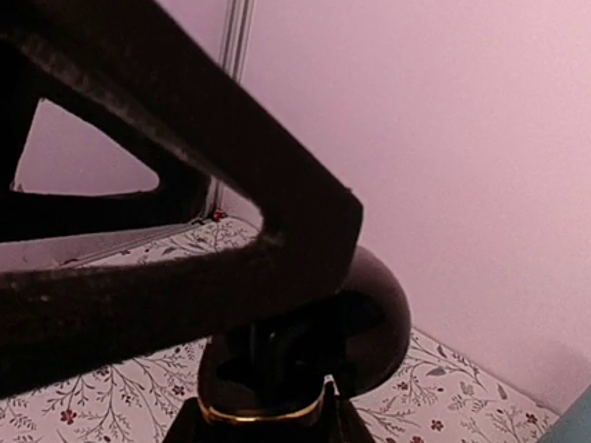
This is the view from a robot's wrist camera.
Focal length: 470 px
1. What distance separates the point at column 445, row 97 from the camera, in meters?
Its depth is about 0.564 m.
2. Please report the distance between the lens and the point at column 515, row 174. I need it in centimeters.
Estimated at 53.2 cm.
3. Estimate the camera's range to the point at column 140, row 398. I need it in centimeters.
That's 47.0 cm.
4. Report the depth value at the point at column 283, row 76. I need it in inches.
28.4 in or so.
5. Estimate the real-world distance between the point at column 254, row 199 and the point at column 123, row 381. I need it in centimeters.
Straight line: 50.0 cm.
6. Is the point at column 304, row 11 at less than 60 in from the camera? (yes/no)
Yes.
